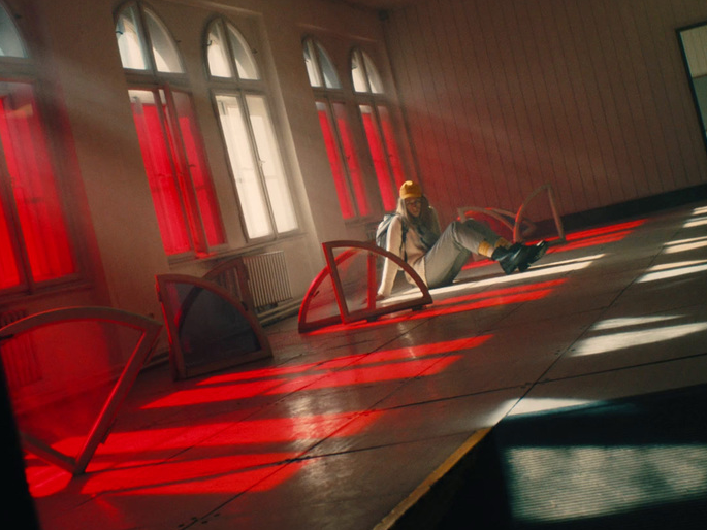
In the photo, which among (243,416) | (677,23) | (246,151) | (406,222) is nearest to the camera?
(243,416)

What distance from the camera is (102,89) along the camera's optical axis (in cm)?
766

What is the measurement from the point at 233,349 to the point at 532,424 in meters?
4.20

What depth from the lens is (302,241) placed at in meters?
10.9

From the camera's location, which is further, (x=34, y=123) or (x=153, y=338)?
(x=34, y=123)

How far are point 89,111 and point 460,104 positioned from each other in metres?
8.42

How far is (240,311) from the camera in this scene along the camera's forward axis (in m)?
6.74

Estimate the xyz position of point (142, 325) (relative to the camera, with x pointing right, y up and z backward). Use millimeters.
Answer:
(-1013, -287, -4681)

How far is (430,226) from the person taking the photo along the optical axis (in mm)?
8808

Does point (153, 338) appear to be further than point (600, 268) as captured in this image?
No

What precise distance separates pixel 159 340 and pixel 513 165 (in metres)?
8.27

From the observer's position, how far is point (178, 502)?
3.29 m

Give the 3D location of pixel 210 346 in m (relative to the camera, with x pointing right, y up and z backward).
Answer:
(-1.00, -0.56, -6.79)

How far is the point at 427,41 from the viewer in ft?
48.9

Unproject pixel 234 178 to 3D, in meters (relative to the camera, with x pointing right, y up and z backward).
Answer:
(-1.19, 0.86, -9.69)

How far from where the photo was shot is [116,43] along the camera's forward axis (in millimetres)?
7931

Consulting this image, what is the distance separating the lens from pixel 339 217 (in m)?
11.7

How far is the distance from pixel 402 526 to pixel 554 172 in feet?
41.8

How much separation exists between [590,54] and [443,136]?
2486mm

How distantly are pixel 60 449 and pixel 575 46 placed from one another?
11.3 metres

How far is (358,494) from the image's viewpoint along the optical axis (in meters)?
2.77

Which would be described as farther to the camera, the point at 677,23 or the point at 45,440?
the point at 677,23

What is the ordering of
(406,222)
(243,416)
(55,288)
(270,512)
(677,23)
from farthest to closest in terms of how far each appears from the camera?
(677,23)
(406,222)
(55,288)
(243,416)
(270,512)
